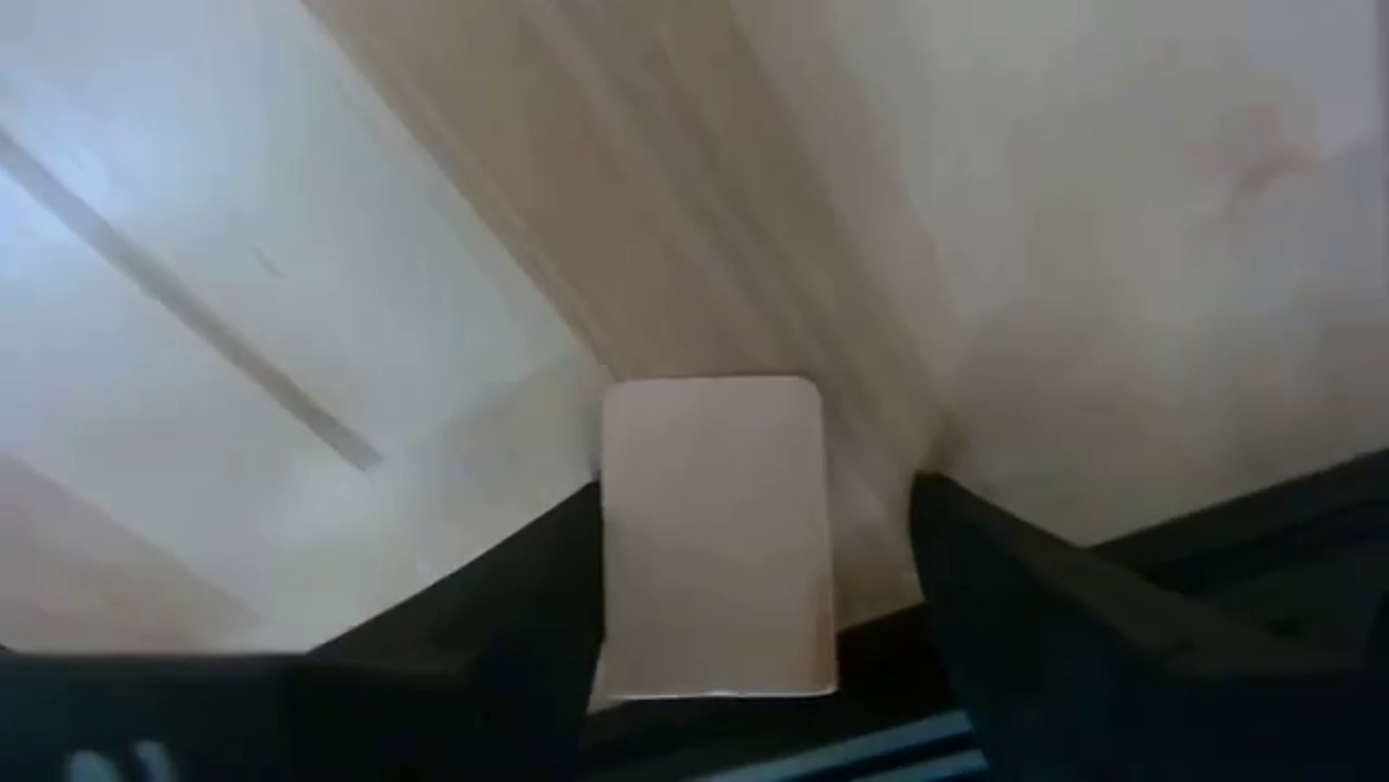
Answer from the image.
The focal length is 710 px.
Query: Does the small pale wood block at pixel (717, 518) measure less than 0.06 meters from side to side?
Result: Yes.
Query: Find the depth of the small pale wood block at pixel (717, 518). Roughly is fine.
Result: Around 9 centimeters.
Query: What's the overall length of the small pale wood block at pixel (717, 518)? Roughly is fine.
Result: Around 4 centimeters.
